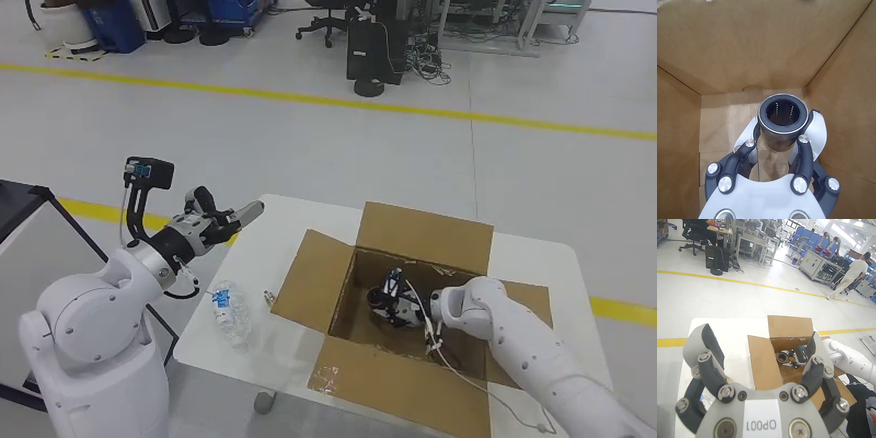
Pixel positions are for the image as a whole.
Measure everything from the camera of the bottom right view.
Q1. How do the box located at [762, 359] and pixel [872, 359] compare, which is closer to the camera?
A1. The box located at [762, 359]

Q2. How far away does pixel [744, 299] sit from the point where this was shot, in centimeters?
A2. Roughly 186.7 centimeters

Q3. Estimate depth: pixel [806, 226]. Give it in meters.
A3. Roughly 5.343 meters

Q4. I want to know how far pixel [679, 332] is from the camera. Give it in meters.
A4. Roughly 1.092 meters

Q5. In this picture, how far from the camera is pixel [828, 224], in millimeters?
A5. Roughly 5378 millimeters

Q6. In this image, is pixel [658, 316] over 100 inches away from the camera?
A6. No

